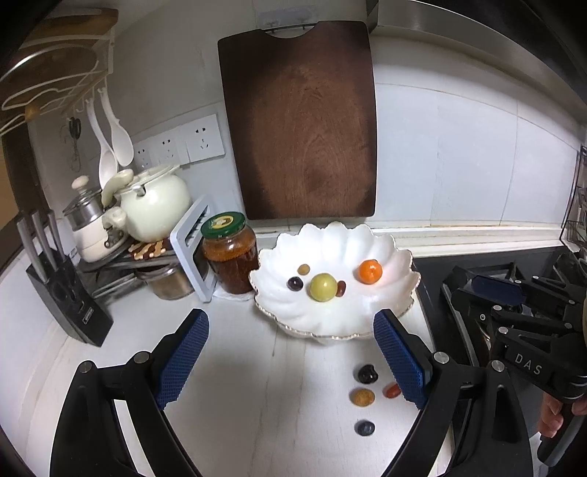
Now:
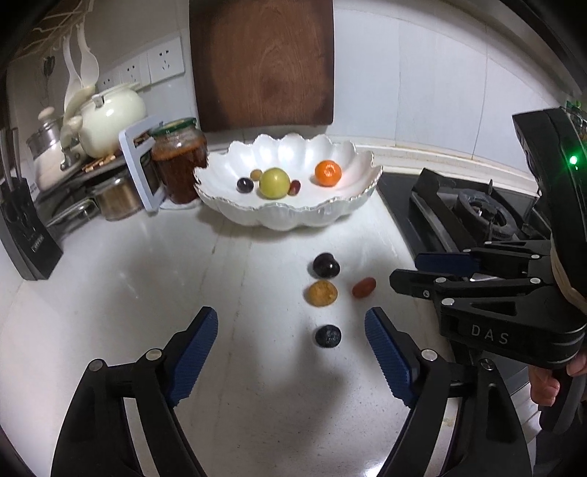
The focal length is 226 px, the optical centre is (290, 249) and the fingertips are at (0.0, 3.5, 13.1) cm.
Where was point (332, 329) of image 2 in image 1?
[368, 424]
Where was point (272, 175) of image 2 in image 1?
[322, 282]
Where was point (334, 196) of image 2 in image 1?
[375, 298]
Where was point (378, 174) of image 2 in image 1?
[416, 281]
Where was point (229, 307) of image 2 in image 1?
[292, 406]
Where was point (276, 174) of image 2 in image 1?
[325, 281]
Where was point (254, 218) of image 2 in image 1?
[307, 331]
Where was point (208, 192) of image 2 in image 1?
[264, 301]
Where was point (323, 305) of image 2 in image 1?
[363, 405]
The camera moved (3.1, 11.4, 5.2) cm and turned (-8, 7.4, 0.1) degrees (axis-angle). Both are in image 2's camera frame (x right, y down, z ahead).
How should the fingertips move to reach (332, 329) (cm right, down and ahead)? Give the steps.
Match in image 1: (368, 424)
Lens distortion: too large to triangulate
Depth by eye ~ 18.6 cm
Right of the camera ~ 3.6 cm
Down from the camera ~ 7.0 cm
From the fingertips = (right, down, depth) - fingertips = (3.6, 7.0, 18.6) - (0.0, 3.5, 13.1) = (3.6, 3.5, 5.5) cm
Between the fingers? no
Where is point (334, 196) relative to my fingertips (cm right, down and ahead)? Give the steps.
Match in image 1: (375, 298)
Lens distortion: too large to triangulate
Depth by eye ~ 35.0 cm
Right of the camera ~ 6.9 cm
Down from the camera ~ -8.5 cm
From the fingertips = (right, down, depth) - fingertips = (6.9, -8.5, 35.0) - (0.0, 3.5, 13.1) = (6.9, -12.0, 21.9) cm
Between the fingers? no
